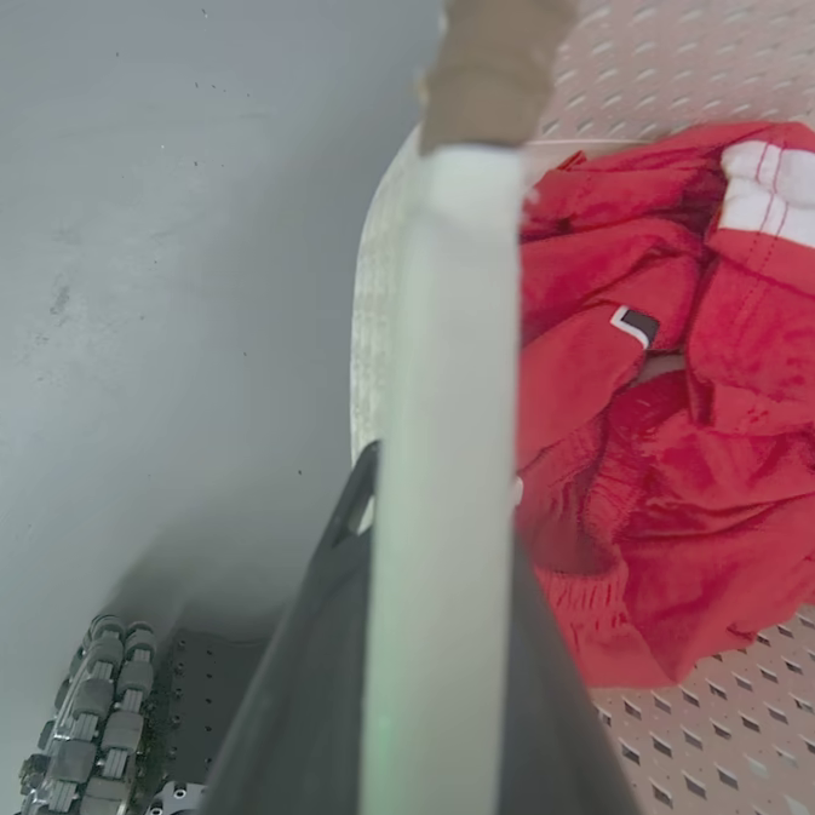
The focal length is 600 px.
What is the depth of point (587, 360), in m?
0.207
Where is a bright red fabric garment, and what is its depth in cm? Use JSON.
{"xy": [728, 399], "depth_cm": 19.6}
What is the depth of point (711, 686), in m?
0.248
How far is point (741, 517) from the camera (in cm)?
20.8
